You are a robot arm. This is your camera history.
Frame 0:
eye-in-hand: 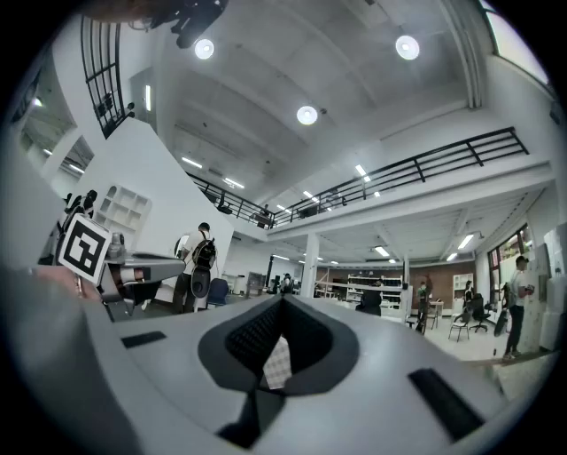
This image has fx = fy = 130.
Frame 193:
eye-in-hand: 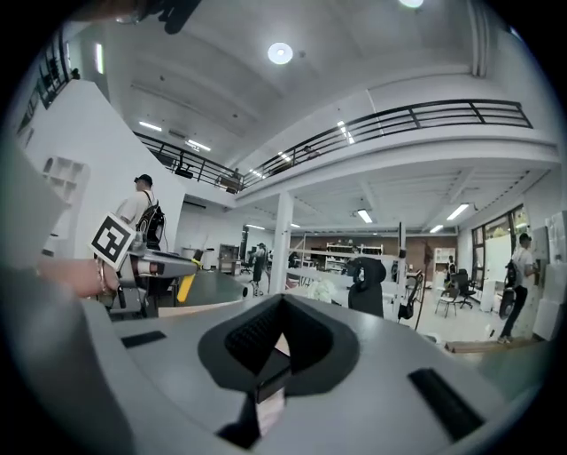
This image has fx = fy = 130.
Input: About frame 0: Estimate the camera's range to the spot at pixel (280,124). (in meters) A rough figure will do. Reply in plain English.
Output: 4.5 meters or so.
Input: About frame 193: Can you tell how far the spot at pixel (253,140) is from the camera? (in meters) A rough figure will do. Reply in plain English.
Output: Estimated at 5.0 meters.
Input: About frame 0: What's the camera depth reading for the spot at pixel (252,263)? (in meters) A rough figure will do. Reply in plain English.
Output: The spot at pixel (252,263) sits about 6.2 meters away.
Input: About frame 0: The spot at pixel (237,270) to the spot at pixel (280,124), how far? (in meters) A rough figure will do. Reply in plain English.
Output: Just about 6.5 meters.
